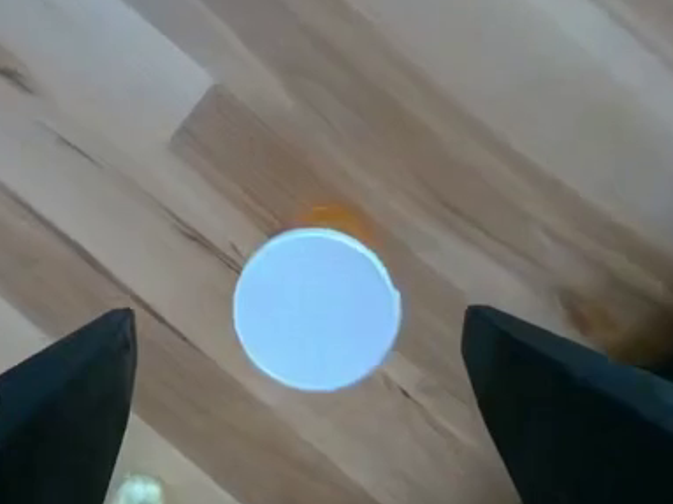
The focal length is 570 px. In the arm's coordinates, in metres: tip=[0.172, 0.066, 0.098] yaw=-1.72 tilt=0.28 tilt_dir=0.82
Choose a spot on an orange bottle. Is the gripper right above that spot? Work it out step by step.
Orange bottle: pixel (317, 306)
Going straight down, the gripper lands at: (332, 270)
Offset right in the image ~ -0.003 m
Offset up in the image ~ -0.011 m
Image right, in the arm's axes = (cos(yaw), sin(yaw)) = (cos(-1.72), sin(-1.72)) = (-0.149, -0.989)
Image up, in the arm's axes = (-sin(yaw), cos(yaw)) = (0.989, -0.149)
Move = offset right * image right + offset up * image up = -0.003 * (-0.149, -0.989) + (-0.011) * (0.989, -0.149) = (-0.010, 0.005) m
Goal = tip + move = (0.172, 0.066) + (-0.010, 0.005) = (0.162, 0.071) m
Distance to move = sqrt((-0.010)**2 + 0.005**2) = 0.011 m
Lined up (within 0.02 m)? 0.011 < 0.02, so yes
